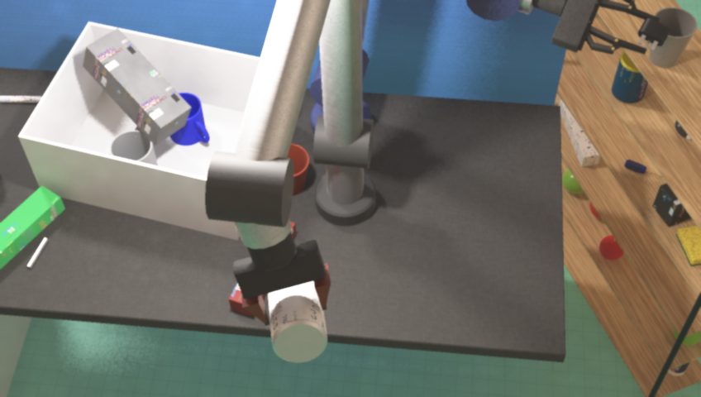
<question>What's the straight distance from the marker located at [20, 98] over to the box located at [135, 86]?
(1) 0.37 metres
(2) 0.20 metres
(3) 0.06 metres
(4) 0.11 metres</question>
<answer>1</answer>
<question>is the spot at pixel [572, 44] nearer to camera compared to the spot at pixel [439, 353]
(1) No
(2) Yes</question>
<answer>2</answer>
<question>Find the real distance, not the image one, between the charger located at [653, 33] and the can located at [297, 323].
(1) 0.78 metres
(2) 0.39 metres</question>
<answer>1</answer>
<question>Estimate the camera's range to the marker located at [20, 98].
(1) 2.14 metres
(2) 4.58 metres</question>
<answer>1</answer>
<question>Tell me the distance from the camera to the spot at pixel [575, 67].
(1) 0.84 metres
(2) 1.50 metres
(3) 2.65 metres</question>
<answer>3</answer>
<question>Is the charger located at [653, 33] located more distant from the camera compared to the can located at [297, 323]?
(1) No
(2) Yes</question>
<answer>2</answer>
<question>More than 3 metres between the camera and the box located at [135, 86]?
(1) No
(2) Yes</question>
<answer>1</answer>
